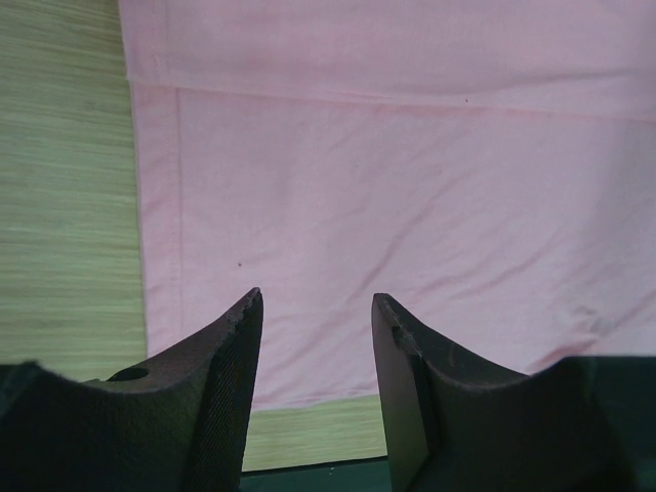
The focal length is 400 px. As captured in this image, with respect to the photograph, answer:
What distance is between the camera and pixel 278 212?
0.27 metres

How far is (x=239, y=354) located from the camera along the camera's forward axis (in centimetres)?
10.2

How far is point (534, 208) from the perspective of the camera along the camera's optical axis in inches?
12.61

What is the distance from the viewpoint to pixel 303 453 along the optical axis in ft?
1.19

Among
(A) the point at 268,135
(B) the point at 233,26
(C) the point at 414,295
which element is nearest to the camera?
(B) the point at 233,26

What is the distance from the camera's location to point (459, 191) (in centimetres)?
29.5

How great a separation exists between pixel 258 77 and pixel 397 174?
11.0 cm

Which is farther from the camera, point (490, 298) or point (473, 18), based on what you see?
point (490, 298)

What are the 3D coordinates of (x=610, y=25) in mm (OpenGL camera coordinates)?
(194, 154, -275)

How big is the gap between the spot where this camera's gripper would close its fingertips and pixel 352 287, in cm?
15.6

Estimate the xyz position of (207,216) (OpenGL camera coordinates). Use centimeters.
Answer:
(-7.6, 2.0, -25.3)

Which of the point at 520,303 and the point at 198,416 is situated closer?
the point at 198,416

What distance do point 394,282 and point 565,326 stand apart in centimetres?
20.1

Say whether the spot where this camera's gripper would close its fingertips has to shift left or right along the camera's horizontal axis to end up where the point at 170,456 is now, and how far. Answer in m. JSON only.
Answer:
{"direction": "left", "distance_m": 0.021}

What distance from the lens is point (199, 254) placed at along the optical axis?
261mm

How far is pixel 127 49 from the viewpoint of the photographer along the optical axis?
0.680 feet

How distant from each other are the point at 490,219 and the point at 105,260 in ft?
0.90

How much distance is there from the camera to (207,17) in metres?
0.21

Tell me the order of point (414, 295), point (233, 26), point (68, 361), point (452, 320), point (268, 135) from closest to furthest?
point (233, 26) < point (268, 135) < point (68, 361) < point (414, 295) < point (452, 320)

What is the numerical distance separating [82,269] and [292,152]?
0.15 meters

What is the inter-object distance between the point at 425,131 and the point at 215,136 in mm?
136

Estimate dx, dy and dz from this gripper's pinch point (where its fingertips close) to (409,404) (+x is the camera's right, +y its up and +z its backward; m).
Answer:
(0.020, -0.014, 0.066)

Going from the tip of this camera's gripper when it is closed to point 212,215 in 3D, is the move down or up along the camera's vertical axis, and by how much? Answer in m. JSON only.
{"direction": "up", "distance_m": 0.039}

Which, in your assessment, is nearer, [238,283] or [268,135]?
[268,135]

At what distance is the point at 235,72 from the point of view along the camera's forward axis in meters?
0.23

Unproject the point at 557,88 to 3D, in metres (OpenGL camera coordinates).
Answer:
(0.162, 0.113, -0.283)
